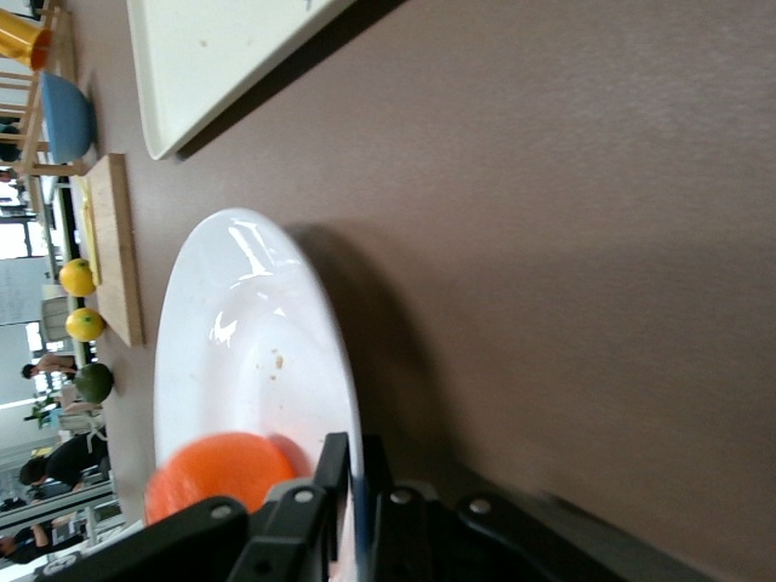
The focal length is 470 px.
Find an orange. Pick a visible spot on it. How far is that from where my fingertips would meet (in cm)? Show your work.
Where the fingertips would meet: pixel (360, 463), depth ≈ 16.4 cm
Orange: pixel (212, 472), depth ≈ 20.1 cm
Ahead = object depth − fingertip depth = 20.1 − 16.4 = 3.7 cm
Right of the fingertips ≈ -6.6 cm
Down from the fingertips ≈ 1.7 cm
Distance = √(ahead² + right² + down²) = √(3.7² + (-6.6)² + 1.7²) = 7.8 cm
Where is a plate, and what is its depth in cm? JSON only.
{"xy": [241, 352], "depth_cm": 24.9}
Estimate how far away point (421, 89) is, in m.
0.141
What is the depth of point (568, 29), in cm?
10.3
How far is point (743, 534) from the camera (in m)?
0.087
